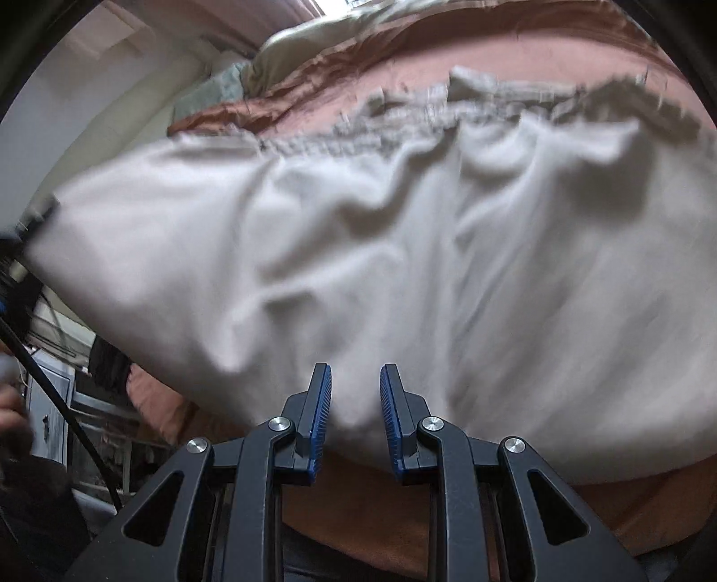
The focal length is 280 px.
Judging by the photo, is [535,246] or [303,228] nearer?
[535,246]

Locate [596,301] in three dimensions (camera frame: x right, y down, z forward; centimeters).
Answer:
(10.0, 0.0, 8.4)

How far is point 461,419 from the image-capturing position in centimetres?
11.4

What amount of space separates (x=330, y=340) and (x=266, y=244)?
7.9 centimetres

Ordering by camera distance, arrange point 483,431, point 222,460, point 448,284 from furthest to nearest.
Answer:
point 448,284 → point 483,431 → point 222,460

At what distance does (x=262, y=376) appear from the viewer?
0.150 m

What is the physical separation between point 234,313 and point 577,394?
17.8 cm

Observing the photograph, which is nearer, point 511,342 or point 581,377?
point 581,377

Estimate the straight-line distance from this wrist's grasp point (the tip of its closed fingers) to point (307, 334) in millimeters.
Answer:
42

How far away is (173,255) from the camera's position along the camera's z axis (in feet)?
0.524

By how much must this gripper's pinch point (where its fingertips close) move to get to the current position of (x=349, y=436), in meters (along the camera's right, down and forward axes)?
(-0.002, 0.032, 0.005)

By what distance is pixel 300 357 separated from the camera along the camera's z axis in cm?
15.2

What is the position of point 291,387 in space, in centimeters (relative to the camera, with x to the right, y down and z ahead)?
(-3.3, 4.7, 14.7)

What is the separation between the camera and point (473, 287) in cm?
13.3

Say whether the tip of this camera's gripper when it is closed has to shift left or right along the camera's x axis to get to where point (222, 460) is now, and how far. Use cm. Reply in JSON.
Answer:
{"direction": "left", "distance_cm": 3.9}

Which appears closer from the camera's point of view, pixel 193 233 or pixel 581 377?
pixel 581 377

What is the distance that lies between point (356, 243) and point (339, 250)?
11 mm

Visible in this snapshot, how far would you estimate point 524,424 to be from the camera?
0.301 ft

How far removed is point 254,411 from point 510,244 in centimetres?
16.4

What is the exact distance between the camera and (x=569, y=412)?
0.078 metres

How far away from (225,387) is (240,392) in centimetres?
1.0

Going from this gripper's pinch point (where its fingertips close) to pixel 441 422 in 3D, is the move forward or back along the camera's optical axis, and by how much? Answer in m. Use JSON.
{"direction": "back", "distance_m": 0.048}

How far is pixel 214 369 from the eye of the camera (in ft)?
0.491

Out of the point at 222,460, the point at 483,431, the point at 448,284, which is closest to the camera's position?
the point at 222,460

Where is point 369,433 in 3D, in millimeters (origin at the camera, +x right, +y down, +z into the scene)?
(9, 66, 132)

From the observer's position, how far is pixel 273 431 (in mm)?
79

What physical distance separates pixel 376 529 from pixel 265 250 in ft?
0.700
